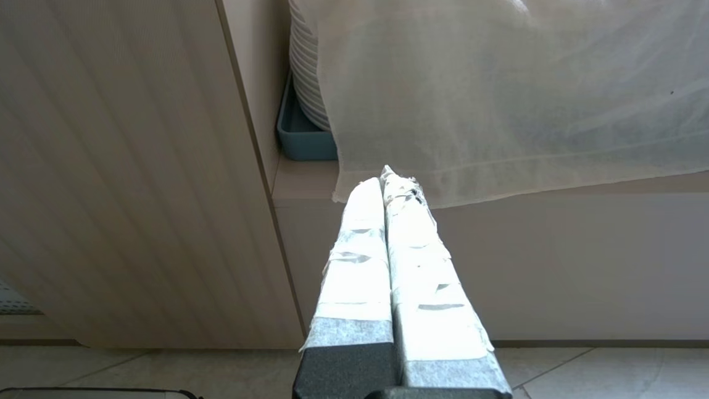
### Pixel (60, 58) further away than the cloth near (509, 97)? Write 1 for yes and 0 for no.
0

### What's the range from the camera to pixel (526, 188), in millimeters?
430

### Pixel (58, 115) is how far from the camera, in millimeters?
350

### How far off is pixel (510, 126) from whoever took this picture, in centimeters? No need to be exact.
43

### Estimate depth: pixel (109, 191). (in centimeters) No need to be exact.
42

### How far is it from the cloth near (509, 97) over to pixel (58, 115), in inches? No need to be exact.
17

